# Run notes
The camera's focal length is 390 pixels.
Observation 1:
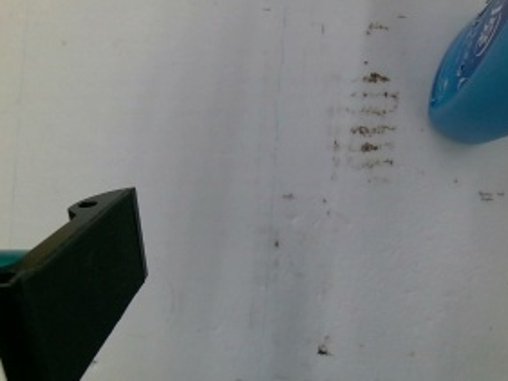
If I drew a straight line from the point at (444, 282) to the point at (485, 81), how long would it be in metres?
0.133

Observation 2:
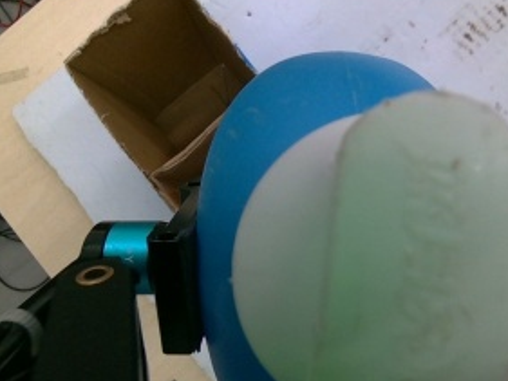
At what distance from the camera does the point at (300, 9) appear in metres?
0.418

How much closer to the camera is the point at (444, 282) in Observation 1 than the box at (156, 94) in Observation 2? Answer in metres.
0.158

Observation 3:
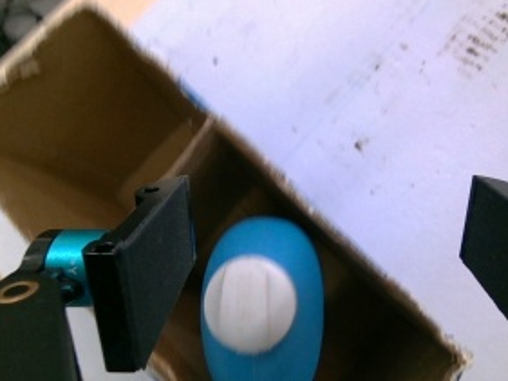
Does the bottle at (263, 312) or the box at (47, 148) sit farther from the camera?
box

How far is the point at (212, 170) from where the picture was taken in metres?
0.227

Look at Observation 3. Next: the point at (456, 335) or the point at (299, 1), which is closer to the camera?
point at (456, 335)

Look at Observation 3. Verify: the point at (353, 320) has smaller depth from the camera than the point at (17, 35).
yes

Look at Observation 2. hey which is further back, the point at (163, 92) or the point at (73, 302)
point at (163, 92)

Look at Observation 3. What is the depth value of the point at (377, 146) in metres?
0.331

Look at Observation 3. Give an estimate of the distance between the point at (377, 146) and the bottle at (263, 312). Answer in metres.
0.239

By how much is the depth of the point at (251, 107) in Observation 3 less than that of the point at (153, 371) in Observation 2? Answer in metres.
0.073

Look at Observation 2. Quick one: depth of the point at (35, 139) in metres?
0.462

